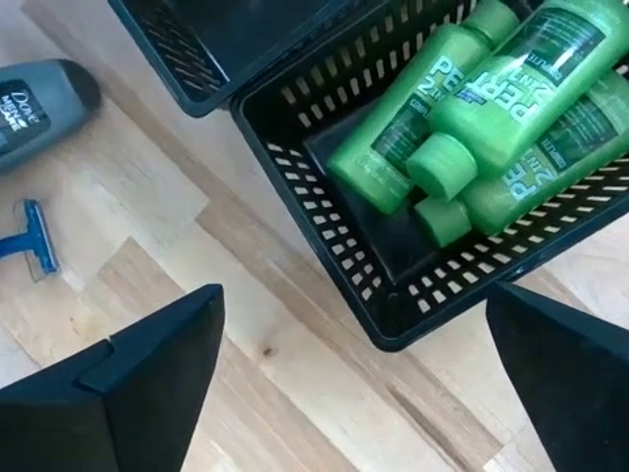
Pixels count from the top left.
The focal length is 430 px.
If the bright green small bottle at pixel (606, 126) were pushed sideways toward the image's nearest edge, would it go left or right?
Right
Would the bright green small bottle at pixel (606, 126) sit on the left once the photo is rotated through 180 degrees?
Yes
